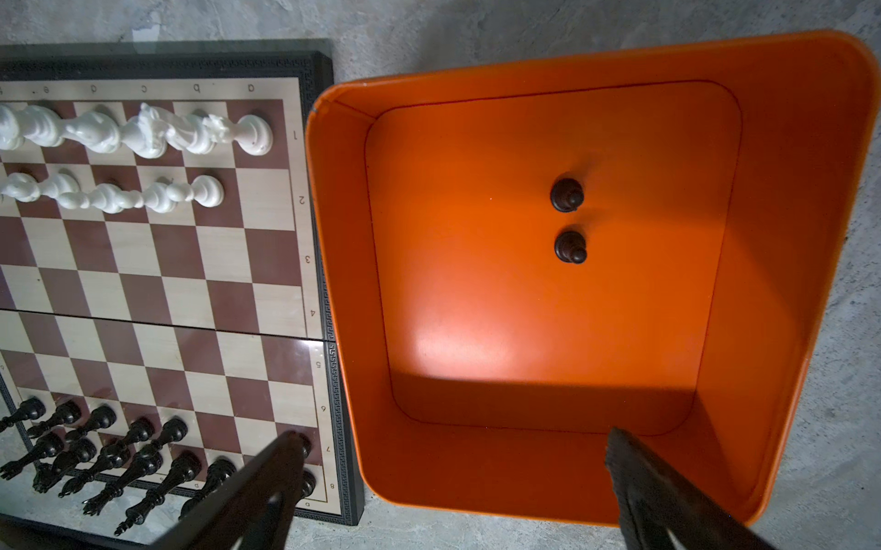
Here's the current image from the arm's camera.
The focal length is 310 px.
To get to the orange tray at (506,350), must the board at (163,316) move right or left in the picture?
right
If the gripper were moved 220 millimetres forward, would its fingertips stop short of the board at (163,316)? Write 1 for yes and 0 for no.
0
